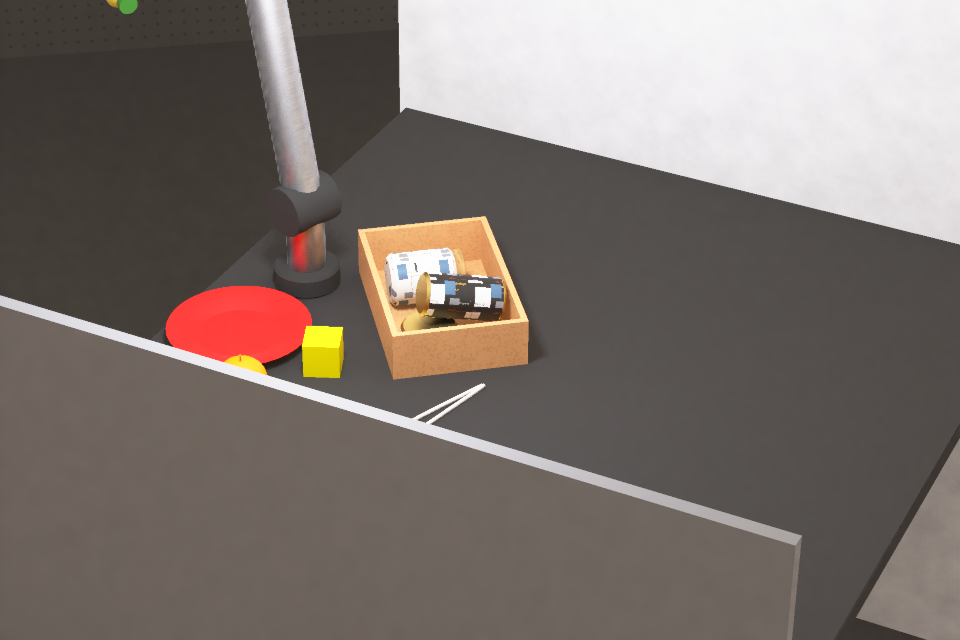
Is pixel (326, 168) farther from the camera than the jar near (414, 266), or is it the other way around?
Pixel (326, 168).
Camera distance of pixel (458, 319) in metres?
About 3.7 metres.
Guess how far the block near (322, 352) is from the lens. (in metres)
About 3.6 metres.
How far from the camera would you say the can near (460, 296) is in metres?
About 3.6 metres.
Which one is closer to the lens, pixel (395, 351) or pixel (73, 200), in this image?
Pixel (395, 351).
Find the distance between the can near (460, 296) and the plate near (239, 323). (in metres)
About 0.3 metres.
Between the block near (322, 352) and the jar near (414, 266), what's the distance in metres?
About 0.2 metres.
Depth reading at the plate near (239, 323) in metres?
About 3.7 metres.
